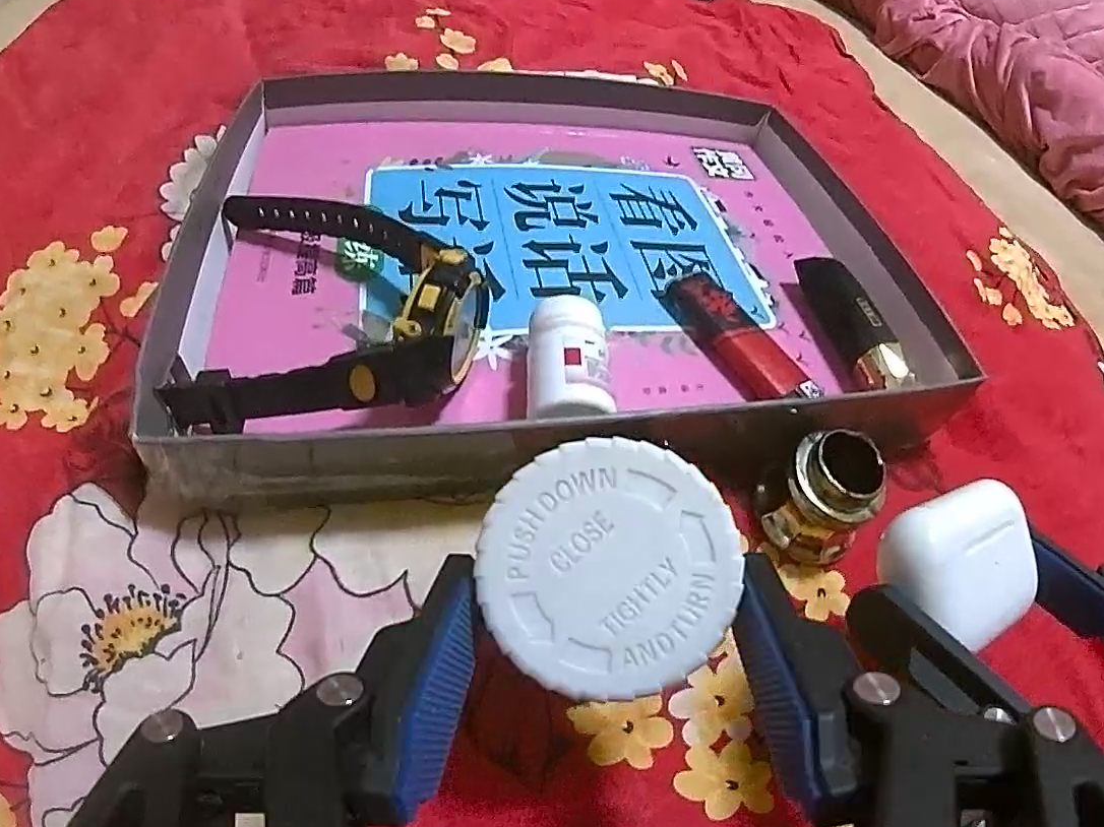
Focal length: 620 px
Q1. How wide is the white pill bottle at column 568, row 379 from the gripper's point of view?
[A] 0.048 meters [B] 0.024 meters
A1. [B] 0.024 meters

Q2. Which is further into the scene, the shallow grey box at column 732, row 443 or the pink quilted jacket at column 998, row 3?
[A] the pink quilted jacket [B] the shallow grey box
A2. [A] the pink quilted jacket

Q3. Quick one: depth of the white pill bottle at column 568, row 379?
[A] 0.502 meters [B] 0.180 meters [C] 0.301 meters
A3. [B] 0.180 meters

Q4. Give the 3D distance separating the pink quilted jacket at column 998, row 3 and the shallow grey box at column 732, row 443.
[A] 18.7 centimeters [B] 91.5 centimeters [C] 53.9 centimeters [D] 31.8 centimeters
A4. [B] 91.5 centimeters

